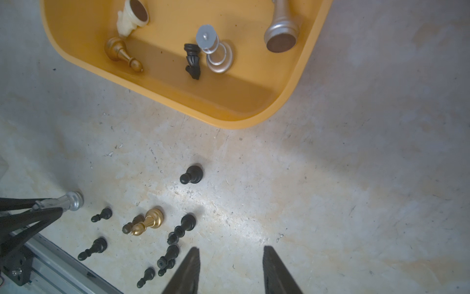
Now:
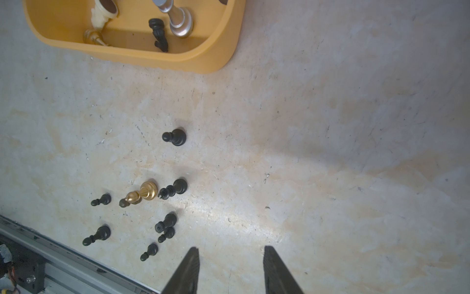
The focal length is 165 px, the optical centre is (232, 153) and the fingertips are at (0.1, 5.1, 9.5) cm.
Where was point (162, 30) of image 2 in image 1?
[197, 57]
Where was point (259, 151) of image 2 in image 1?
[277, 210]
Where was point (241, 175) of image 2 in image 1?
[254, 228]
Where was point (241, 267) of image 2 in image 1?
out of view
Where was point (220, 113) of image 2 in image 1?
[244, 161]
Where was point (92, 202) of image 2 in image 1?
[93, 218]
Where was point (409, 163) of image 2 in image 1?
[426, 263]
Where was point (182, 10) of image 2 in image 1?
[224, 47]
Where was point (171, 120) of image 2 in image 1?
[189, 154]
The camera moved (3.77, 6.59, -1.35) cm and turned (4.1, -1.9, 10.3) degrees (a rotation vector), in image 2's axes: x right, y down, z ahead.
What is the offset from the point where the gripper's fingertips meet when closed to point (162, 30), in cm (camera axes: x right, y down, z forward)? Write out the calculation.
In image 1: (197, 57)
Lens distortion: small
Corrected for the turn = (197, 57) rotated by (-4.1, 1.9, -10.3) degrees = (189, 80)
Shift in y = 80 - 30 = 50 px
Pixels from centre = 80 - 153 = -73 px
Depth = (focal length × move down - pixels from centre × move ahead) / shift = (165 × 6.59 - (-73) × (-1.35)) / 50 = (1087.35 - 98.55) / 50 = 988.8 / 50 = 19.8 cm
Right of the camera ≈ -8.3 cm
Down from the camera ≈ -13.7 cm
Offset = (right, down, depth) - fingertips = (-8.3, -13.7, 19.8) - (0.1, 5.1, 9.5) = (-8.4, -18.8, 10.3) cm
Would closing now pinch that exact spot? no
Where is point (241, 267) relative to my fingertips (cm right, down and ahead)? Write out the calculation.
In image 1: out of view, so can't triangulate
Depth by eye ≈ 21.6 cm
Right of the camera ≈ 1.3 cm
Down from the camera ≈ 14.0 cm
Offset = (right, down, depth) - fingertips = (1.3, 14.0, 21.6) - (0.1, 5.1, 9.5) = (1.2, 8.9, 12.1) cm
Would closing now pinch that exact spot? no
